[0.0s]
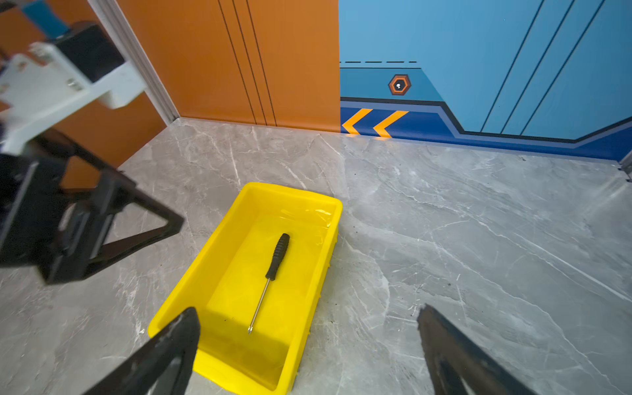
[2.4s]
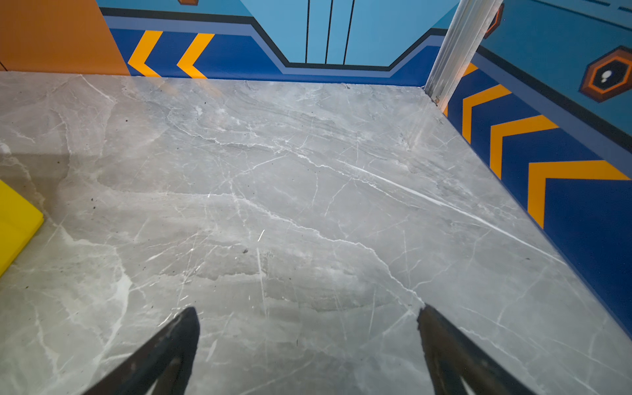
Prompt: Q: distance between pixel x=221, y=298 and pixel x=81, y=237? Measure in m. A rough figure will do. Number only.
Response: 0.13

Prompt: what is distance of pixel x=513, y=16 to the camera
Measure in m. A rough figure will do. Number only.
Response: 0.32

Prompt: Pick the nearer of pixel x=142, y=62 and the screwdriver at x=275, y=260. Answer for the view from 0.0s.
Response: screwdriver at x=275, y=260

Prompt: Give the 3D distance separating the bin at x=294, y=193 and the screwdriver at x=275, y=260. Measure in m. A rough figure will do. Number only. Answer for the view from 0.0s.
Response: 0.10

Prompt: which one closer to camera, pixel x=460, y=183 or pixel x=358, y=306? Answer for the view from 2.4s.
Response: pixel x=358, y=306

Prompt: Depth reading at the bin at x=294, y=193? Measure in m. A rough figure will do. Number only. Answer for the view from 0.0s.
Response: 0.37

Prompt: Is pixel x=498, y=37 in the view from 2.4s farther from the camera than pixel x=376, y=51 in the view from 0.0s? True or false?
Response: false

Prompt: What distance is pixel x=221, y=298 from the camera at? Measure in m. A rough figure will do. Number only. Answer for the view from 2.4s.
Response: 0.16

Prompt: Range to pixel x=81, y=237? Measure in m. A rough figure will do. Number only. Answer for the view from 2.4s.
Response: 0.19

